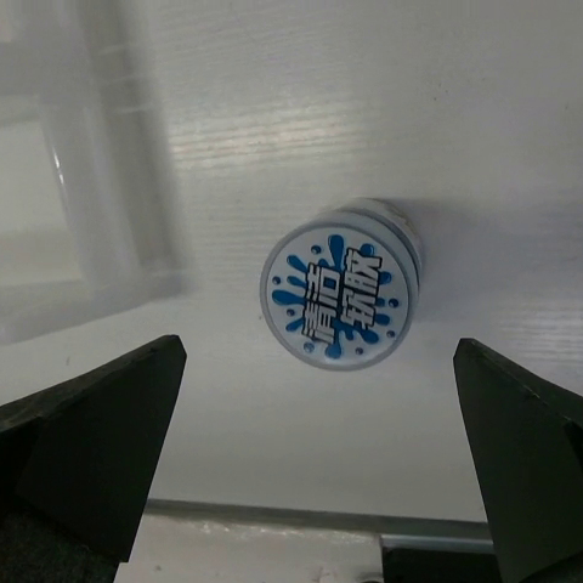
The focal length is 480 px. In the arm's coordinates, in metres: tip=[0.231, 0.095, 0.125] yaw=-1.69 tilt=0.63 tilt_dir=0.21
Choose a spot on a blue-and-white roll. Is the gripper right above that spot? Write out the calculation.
Blue-and-white roll: at (339, 298)
Where the gripper would land: (346, 308)
Offset right in the image: about -0.003 m
Offset up in the image: about 0.004 m
Image right, in the arm's axes = (cos(yaw), sin(yaw)) = (cos(-1.69), sin(-1.69)) = (-0.119, -0.993)
Image up, in the arm's axes = (-sin(yaw), cos(yaw)) = (0.993, -0.119)
Move = offset right * image right + offset up * image up = -0.003 * (-0.119, -0.993) + 0.004 * (0.993, -0.119) = (0.004, 0.003) m
Goal = tip + move = (0.231, 0.095) + (0.004, 0.003) = (0.235, 0.098) m
Distance to move = sqrt(0.004^2 + 0.003^2) = 0.005 m
Lined up (within 0.02 m)? 0.005 < 0.02, so yes
